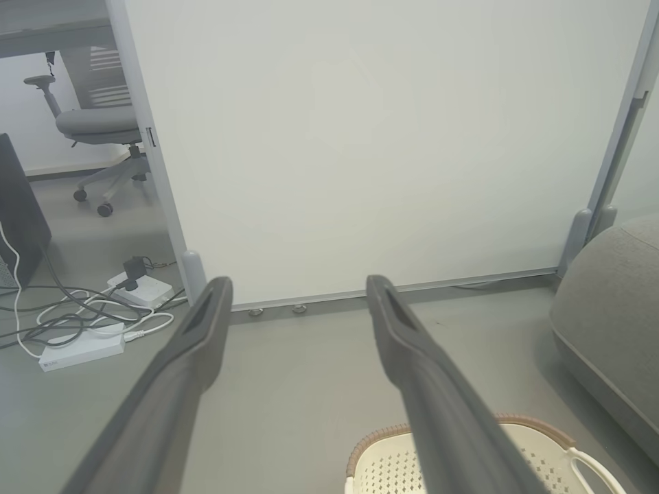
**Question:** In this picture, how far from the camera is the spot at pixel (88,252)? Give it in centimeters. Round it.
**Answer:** 132cm.

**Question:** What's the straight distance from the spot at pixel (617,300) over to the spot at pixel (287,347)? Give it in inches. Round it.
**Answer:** Estimated: 25in.

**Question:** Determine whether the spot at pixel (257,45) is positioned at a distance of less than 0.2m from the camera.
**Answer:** Nope.

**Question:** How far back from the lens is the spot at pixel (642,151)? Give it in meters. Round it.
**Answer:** About 0.81m from the camera.

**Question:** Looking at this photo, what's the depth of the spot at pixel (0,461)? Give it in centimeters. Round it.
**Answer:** 54cm.

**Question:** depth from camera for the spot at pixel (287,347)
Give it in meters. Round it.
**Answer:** Roughly 0.80m from the viewpoint.

